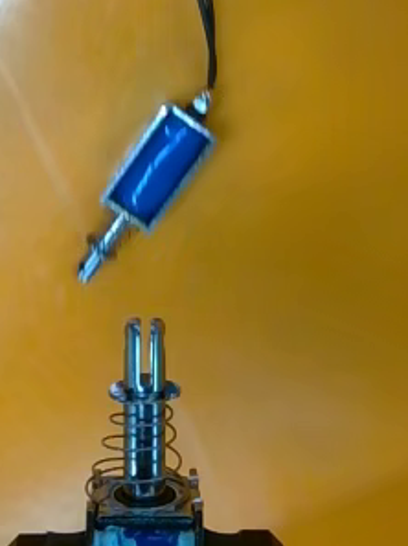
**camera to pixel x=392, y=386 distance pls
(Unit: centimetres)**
Its depth is about 21.7 centimetres.

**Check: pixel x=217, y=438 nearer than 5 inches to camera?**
no

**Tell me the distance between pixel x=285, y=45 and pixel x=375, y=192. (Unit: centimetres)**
Around 4.7 centimetres, point to point.

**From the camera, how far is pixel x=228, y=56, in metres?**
0.182 metres or so.

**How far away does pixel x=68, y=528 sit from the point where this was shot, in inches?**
Pixel x=68, y=528 sits about 8.9 inches away.

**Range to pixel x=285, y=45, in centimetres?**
Roughly 18.2 centimetres from the viewpoint.

